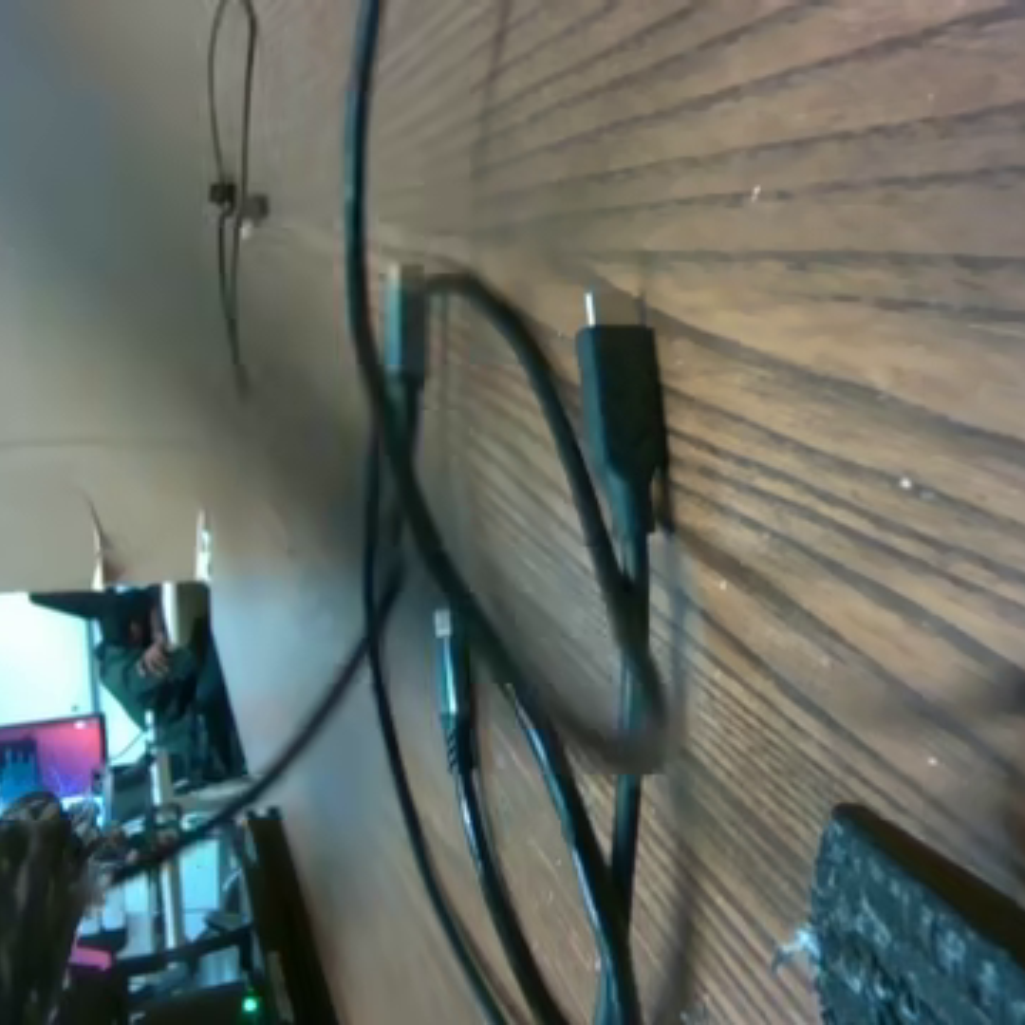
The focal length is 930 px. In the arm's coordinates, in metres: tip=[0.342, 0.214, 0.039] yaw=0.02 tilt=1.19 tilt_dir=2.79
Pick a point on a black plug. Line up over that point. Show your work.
Black plug: pixel (619, 357)
Spot straight below the gripper: (851, 773)
Gap right in the image: about -0.048 m
Gap up in the image: about 0.055 m
Image right, in the arm's axes = (cos(yaw), sin(yaw)) = (cos(0.02), sin(0.02)) = (1.000, 0.020)
Image up, in the arm's axes = (-sin(yaw), cos(yaw)) = (-0.020, 1.000)
Move = gap right * image right + gap up * image up = -0.048 * (1.000, 0.020) + 0.055 * (-0.020, 1.000) = (-0.049, 0.054) m
Target = tip + move = (0.342, 0.214) + (-0.049, 0.054) = (0.293, 0.268) m
Distance to move = sqrt((-0.049)^2 + 0.054^2) = 0.073 m
Lined up before the move (within 0.02 m)? 0.073 >= 0.02, so no
